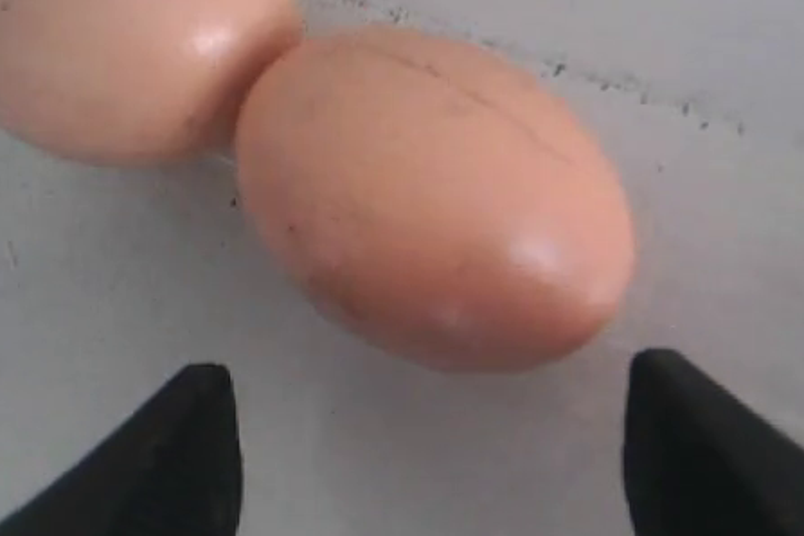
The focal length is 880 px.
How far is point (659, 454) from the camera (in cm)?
10.6
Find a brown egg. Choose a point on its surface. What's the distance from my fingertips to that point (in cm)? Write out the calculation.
Where the fingertips would meet: at (429, 426), depth ≈ 12.0 cm
Brown egg: at (439, 202), depth ≈ 10.4 cm
Forward = object depth − fingertip depth = 10.4 − 12.0 = -1.6 cm
Right of the fingertips ≈ 0.1 cm
Down from the fingertips ≈ -3.1 cm
Total distance = √(forward² + right² + down²) = √((-1.6)² + 0.1² + (-3.1)²) = 3.5 cm
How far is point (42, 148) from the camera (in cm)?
13.4
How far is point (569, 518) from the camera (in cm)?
13.3
